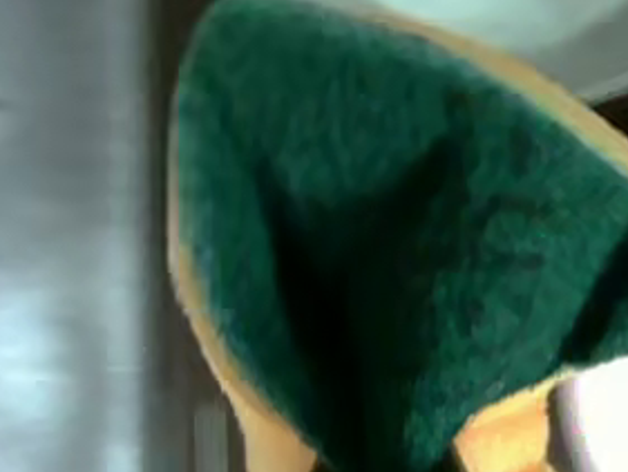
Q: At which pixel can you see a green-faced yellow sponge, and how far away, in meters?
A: [416, 233], 0.09 m
